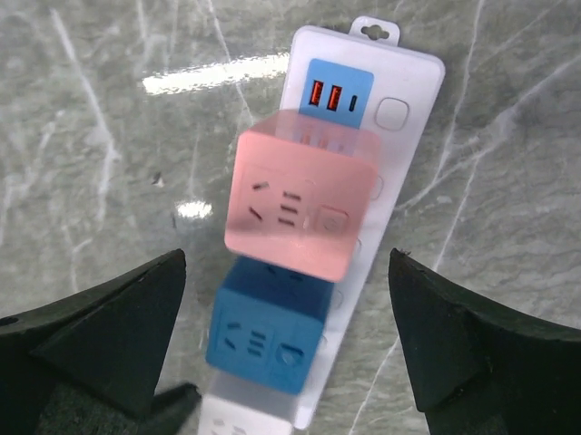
fingertip distance (the socket near x=404, y=86) ... 4.2 inches
